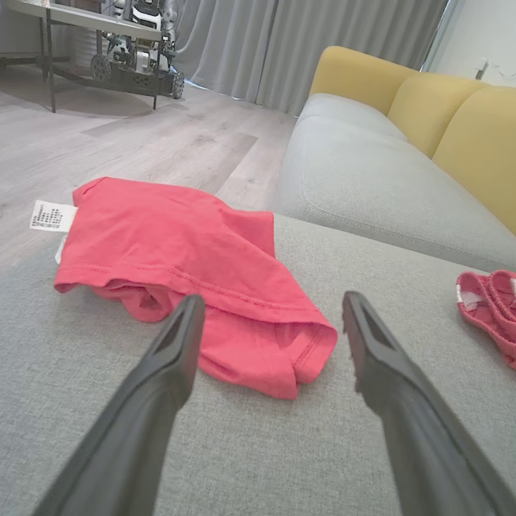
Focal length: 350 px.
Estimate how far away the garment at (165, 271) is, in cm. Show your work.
Physical size ≈ 21.0 cm
Edge pixels: (66, 240), (327, 322)
Apparent size = sqrt((327 - 66)^2 + (322 - 240)^2) = 274 px
Distance from the camera = focal length * physical size / apparent size = 350 * 21.0 / 274 = 26.8 cm
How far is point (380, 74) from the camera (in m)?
2.308
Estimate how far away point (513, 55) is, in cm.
160.3
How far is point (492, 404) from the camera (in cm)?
26.7
